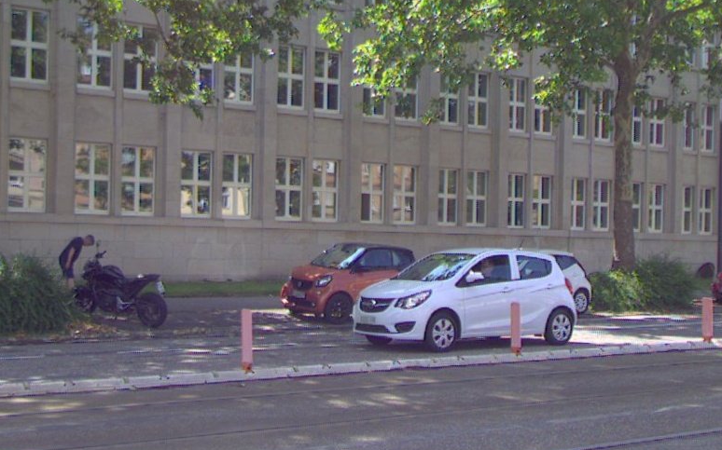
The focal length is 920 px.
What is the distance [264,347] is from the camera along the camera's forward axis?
1269cm

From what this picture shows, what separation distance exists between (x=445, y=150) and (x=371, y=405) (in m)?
25.8

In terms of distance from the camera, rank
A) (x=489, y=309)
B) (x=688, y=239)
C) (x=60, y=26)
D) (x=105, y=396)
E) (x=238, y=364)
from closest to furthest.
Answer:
(x=105, y=396) < (x=238, y=364) < (x=489, y=309) < (x=60, y=26) < (x=688, y=239)

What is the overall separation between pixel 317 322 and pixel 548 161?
839 inches

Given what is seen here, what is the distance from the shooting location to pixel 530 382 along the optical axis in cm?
1007

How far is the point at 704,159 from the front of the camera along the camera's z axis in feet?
138

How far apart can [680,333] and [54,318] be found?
1049 cm

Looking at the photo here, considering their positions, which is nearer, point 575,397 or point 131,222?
point 575,397

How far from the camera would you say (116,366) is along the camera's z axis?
413 inches

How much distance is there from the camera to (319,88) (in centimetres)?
3073

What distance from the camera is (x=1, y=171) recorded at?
2448 cm

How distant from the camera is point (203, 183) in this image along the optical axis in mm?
28183

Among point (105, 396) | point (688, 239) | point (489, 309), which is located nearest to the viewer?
point (105, 396)

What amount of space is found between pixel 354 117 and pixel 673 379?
69.9 feet

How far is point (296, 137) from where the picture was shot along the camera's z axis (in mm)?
30006

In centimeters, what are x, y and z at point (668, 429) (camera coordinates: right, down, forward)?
(250, 162, 782)

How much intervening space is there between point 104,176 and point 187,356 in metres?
16.1

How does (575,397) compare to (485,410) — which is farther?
(575,397)

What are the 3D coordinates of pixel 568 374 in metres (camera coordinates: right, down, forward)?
(2.32, 1.62, 10.63)

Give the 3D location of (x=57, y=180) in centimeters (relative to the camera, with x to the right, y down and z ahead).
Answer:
(-855, -121, 2511)

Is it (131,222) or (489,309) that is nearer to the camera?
(489,309)

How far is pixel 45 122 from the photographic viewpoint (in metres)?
25.2

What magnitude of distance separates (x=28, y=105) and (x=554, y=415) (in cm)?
2061
